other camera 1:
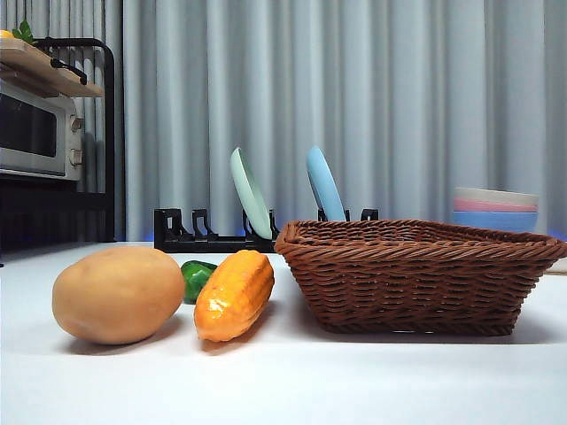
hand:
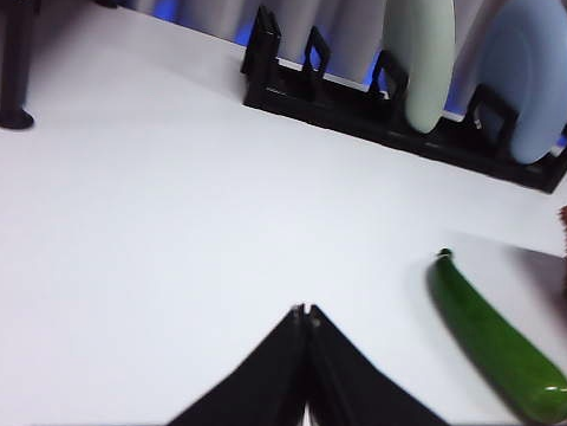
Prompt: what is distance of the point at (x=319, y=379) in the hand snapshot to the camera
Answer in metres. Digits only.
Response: 0.096

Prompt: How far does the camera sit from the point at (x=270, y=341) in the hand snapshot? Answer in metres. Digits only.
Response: 0.107

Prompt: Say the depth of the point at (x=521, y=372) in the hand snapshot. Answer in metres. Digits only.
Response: 0.298

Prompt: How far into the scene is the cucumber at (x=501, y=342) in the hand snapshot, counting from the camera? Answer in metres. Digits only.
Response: 0.315

